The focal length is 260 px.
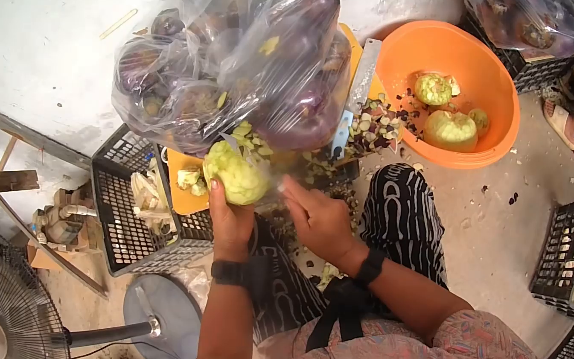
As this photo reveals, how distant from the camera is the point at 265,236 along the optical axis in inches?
18.37

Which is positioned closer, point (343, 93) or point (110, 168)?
point (343, 93)

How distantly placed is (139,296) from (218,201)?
75.8 cm

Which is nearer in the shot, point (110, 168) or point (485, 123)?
point (485, 123)

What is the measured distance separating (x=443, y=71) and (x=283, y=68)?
0.762 m

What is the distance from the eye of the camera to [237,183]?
1.212 ft

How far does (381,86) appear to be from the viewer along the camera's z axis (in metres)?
0.558

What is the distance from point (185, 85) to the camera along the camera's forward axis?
39.4cm

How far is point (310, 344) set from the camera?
32.4 cm

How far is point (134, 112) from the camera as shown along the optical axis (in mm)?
404

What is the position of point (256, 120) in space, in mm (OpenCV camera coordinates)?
(-49, -94, 406)

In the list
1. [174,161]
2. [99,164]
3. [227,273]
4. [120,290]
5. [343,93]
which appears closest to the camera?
[227,273]

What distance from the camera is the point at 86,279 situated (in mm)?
809

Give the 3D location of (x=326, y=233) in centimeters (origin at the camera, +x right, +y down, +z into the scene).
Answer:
(5.2, 7.1, 33.9)

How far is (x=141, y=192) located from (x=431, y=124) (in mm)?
1082

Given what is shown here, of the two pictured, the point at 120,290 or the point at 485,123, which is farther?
the point at 120,290

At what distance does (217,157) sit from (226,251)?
0.143 meters

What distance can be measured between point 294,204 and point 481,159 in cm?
54.1

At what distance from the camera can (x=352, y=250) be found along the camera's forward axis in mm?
341

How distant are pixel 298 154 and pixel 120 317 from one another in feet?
3.575

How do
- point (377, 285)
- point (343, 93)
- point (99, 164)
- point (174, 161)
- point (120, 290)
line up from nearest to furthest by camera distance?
point (377, 285) → point (343, 93) → point (174, 161) → point (99, 164) → point (120, 290)

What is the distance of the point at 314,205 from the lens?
0.340 m

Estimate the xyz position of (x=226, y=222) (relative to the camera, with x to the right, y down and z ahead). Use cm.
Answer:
(-9.0, 6.5, 38.0)
